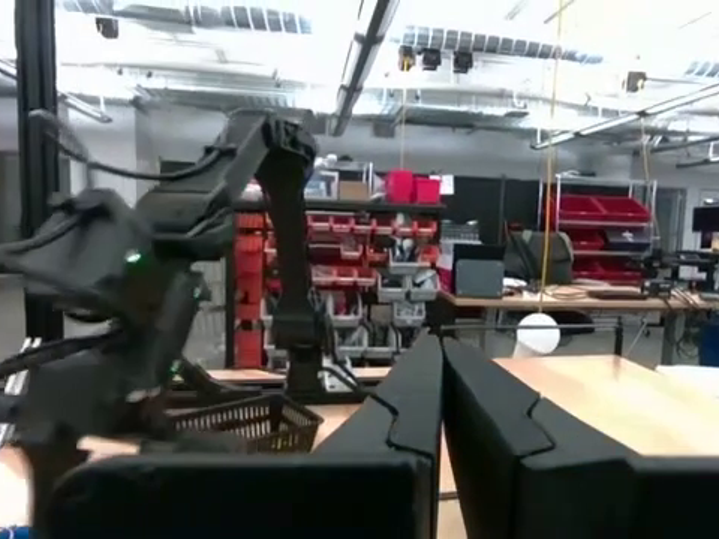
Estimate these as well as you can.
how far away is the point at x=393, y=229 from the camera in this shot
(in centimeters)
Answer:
Roughly 225.5 cm.
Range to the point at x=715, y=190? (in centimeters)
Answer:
Around 435.5 cm.
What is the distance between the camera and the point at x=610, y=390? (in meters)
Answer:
Its depth is about 0.378 m.
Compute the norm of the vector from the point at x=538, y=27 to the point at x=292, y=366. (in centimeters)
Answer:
Somewhere around 364.8 cm.
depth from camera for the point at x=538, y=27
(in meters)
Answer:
I'd estimate 3.497 m.
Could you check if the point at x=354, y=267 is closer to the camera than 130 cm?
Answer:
No.
